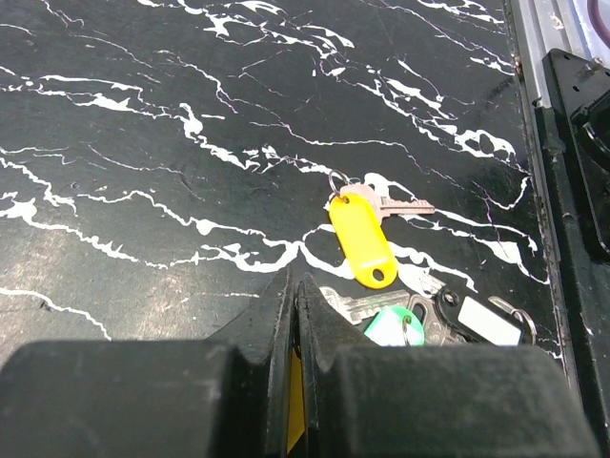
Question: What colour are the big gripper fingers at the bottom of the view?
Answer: Black

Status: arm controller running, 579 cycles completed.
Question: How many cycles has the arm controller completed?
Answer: The arm controller has completed 579 cycles.

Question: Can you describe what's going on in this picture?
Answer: A gripper is poised over a marbled surface where several keys with plastic tags are lying. The keys are gathered close to the gripper's dark fingers, and some black equipment sits along the right edge.

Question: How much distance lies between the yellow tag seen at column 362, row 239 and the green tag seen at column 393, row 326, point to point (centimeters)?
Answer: 4.1

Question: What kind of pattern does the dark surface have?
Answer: White marble-like veins

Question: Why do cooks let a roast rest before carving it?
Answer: Resting helps the meat hold on to its juices, so less runs out when it is sliced.

